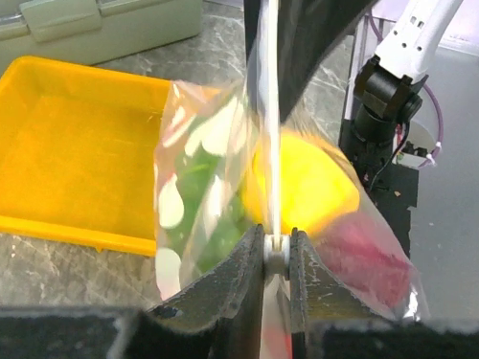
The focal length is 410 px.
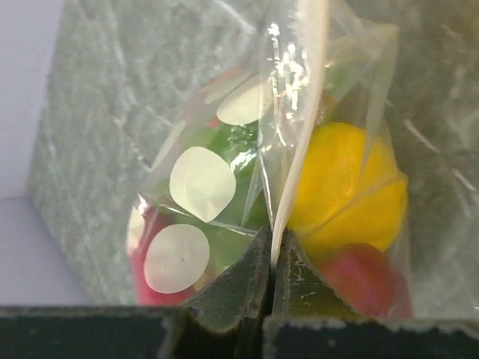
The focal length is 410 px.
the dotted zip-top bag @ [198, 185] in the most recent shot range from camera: 160 mm
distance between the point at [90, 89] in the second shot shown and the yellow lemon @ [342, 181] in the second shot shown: 406 mm
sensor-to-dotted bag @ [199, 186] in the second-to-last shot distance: 195 mm
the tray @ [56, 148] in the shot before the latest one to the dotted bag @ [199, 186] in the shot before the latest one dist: 470 mm
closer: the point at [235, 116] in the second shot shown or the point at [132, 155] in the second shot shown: the point at [235, 116] in the second shot shown
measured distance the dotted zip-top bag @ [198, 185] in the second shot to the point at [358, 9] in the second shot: 168 mm
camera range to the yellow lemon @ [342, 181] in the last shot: 166 mm
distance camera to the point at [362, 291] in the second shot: 154 mm
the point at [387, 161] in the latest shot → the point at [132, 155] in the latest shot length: 331 mm
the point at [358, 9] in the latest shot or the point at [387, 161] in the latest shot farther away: the point at [358, 9] in the latest shot
